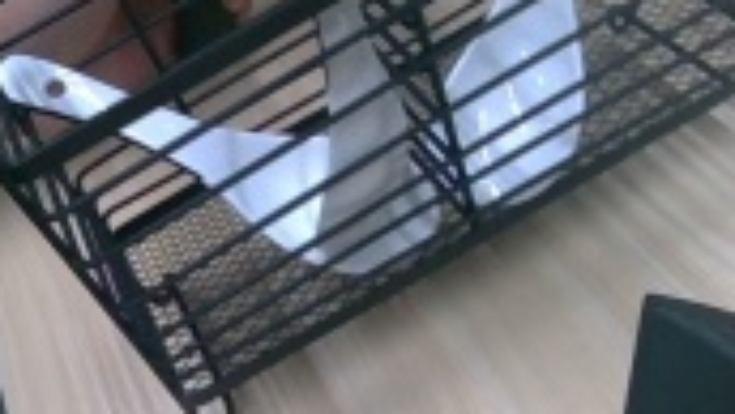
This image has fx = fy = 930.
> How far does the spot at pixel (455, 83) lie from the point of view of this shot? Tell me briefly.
In this image, the depth of the spot at pixel (455, 83) is roughly 283 mm.
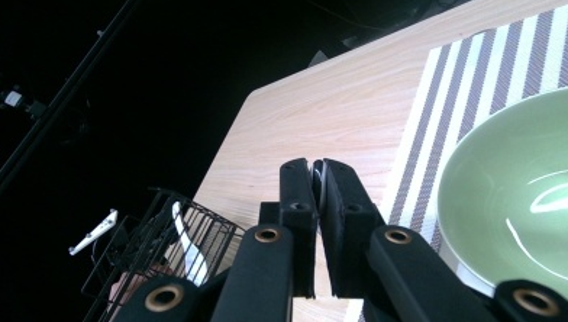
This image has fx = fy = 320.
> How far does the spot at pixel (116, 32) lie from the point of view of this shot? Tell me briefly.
In this image, the depth of the spot at pixel (116, 32) is roughly 1074 mm.
